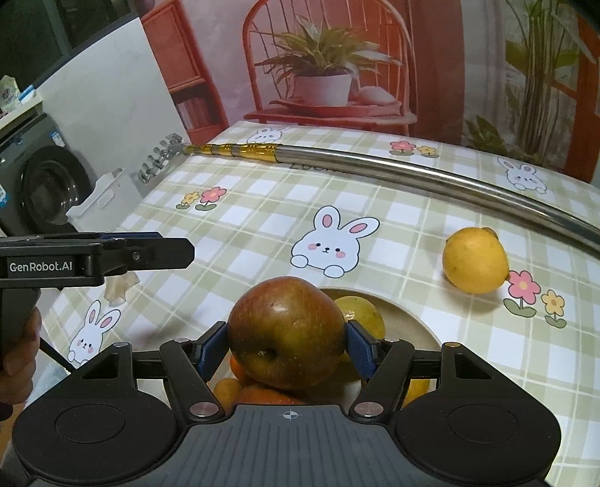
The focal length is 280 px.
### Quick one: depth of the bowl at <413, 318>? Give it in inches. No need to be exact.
About 8in.

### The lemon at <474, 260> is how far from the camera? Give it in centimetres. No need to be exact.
About 19cm.

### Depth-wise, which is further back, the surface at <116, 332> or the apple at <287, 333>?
The surface at <116, 332>.

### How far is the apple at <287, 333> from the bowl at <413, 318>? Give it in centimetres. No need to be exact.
About 12cm.

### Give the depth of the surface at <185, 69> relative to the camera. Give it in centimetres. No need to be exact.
About 67cm.

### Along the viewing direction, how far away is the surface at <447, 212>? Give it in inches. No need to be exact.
About 11in.

